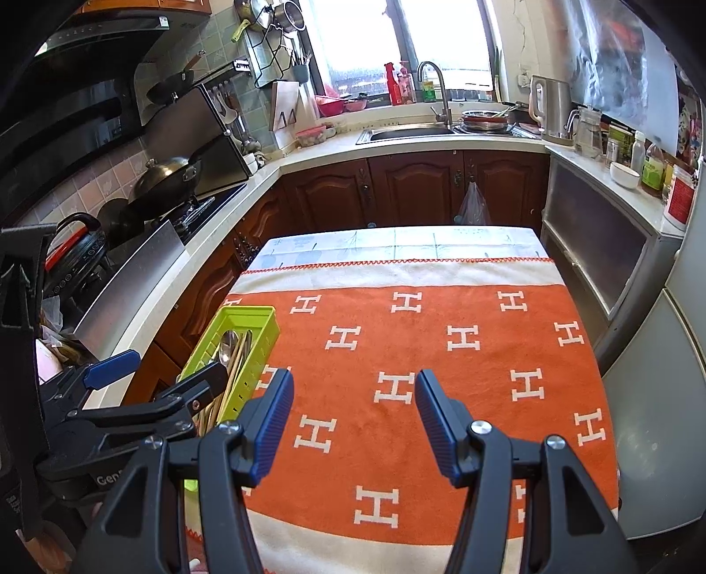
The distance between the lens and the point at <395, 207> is 1027 millimeters.
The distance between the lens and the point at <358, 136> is 1096 millimeters.
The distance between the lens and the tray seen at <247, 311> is 429 millimeters.
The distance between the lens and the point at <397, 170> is 917 millimeters.
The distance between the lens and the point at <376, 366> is 352 millimeters.
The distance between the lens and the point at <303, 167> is 938 millimeters.
